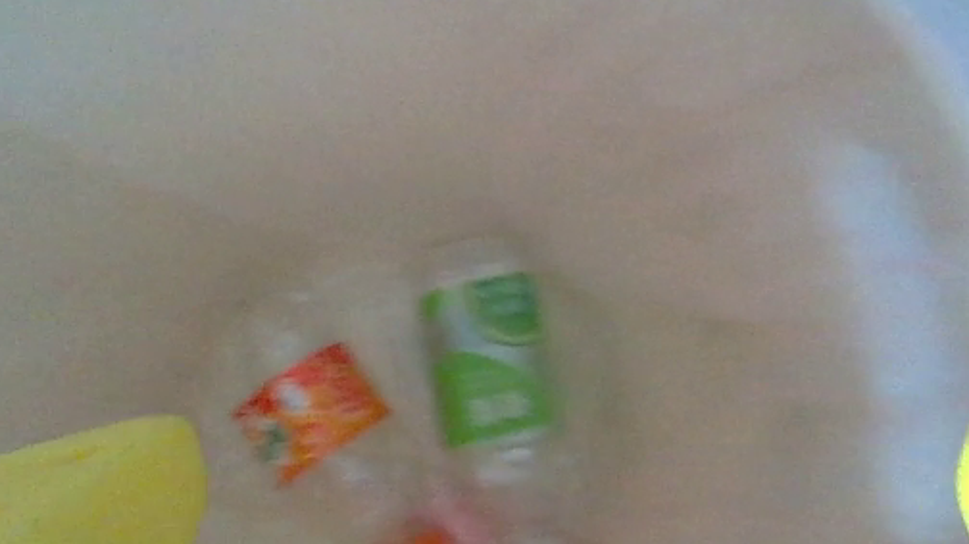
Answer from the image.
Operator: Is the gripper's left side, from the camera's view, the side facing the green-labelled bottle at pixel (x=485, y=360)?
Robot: yes
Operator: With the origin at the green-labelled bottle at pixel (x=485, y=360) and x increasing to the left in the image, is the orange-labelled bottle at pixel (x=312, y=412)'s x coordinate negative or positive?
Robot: positive
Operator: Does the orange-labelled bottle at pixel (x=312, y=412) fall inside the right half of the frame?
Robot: no
